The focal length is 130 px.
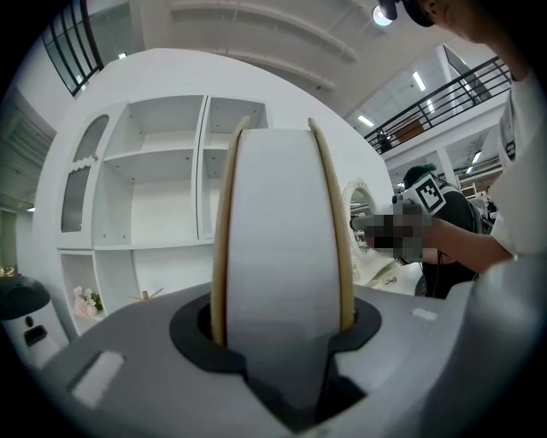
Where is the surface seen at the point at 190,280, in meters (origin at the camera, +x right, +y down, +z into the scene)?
(-0.402, 0.296, 0.510)

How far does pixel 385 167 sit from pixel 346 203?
53.60 inches

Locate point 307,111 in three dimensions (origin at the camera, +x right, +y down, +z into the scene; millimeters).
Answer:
(301, -999, 996)

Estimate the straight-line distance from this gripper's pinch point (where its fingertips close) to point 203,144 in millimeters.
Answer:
492

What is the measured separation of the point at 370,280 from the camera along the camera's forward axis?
28.83 inches

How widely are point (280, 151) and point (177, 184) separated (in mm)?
673

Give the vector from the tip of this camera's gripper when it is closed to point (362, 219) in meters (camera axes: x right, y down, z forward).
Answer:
(0.167, -0.050, 0.119)

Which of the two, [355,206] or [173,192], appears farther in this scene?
[355,206]

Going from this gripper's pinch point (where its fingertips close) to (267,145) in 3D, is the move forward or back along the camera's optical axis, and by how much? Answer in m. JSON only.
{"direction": "back", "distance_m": 0.030}

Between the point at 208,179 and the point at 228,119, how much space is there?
355 mm

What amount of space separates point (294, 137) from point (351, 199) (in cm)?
118.0

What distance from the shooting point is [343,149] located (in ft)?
3.572

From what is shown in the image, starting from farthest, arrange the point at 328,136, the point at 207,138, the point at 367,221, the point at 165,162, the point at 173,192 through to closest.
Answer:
the point at 328,136
the point at 173,192
the point at 207,138
the point at 165,162
the point at 367,221

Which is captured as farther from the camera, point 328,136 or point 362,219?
point 328,136

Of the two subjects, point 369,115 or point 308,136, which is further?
point 369,115

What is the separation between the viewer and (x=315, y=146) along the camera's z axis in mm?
81

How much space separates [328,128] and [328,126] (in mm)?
44

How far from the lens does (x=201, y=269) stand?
54.1 centimetres

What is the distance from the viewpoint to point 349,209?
893 millimetres

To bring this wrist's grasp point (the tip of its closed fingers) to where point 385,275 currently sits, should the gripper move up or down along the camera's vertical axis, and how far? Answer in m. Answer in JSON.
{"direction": "down", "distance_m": 0.439}

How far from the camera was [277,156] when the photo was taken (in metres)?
0.078

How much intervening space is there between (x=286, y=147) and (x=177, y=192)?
2.170 ft

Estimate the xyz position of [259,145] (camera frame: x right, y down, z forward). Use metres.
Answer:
(-0.011, -0.049, 0.080)

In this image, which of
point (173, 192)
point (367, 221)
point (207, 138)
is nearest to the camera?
point (367, 221)

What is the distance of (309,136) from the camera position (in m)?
0.083

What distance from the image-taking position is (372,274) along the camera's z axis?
79.0 cm

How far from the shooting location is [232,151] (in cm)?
7.7
